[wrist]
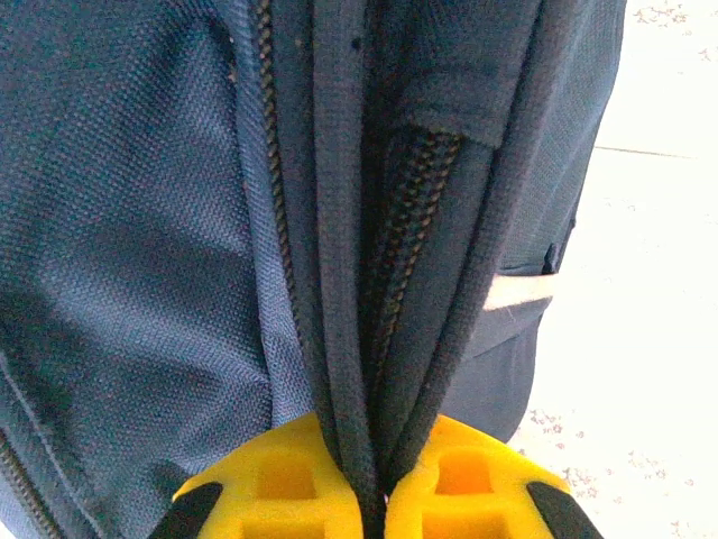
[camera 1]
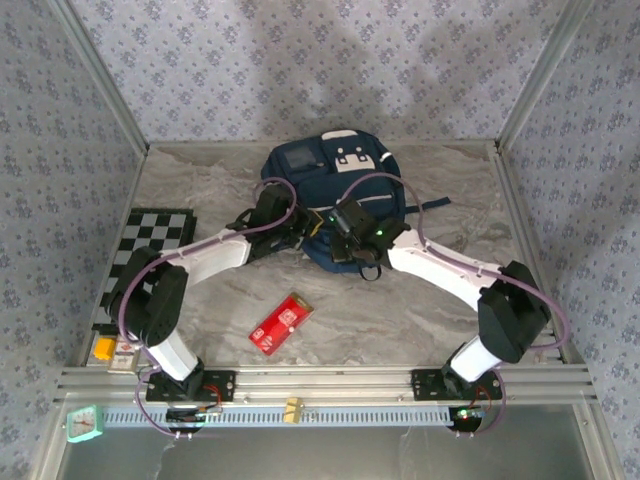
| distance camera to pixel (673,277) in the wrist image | 0.619m. |
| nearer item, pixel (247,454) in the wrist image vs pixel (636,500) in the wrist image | Pixel (247,454) in the wrist image. |
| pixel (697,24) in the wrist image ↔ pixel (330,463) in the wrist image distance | 0.582m. |
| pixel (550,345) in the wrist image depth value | 0.666m. |
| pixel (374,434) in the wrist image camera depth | 0.069m. |
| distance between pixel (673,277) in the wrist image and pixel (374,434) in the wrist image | 0.710m. |
